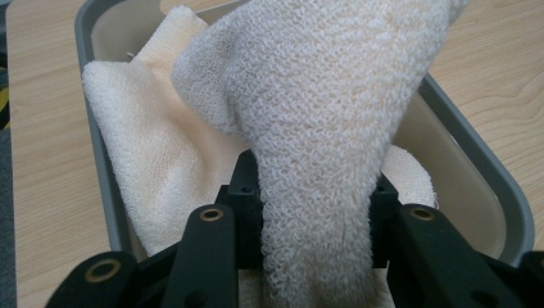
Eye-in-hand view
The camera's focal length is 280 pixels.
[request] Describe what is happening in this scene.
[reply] A black two-fingered gripper is holding a pale, fluffy cloth above an open bin with a grey rim. More cream-coloured cloth lies in the bin, which sits on a light wood-grain surface.
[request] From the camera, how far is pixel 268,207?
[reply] Roughly 8.2 cm
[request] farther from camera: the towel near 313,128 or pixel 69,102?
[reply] Pixel 69,102
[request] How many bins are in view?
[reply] One
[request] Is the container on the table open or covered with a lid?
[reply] Open, with no lid
